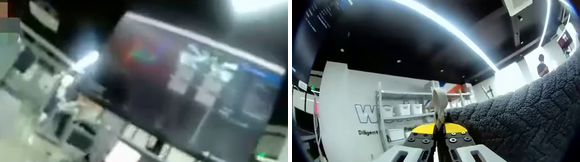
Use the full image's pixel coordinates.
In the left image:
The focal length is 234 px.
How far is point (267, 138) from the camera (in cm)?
387.6
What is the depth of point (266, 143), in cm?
383.3
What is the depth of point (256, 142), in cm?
59.2
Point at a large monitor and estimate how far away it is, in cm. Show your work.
Location: (190, 101)
Edges: (159, 136), (208, 39)
Apparent size = √((208 - 159)² + (136 - 39)²) = 109 px
Physical size ≈ 34.1 cm
Distance from the camera = focal length · physical size / apparent size = 234 · 34.1 / 109 = 73.2 cm
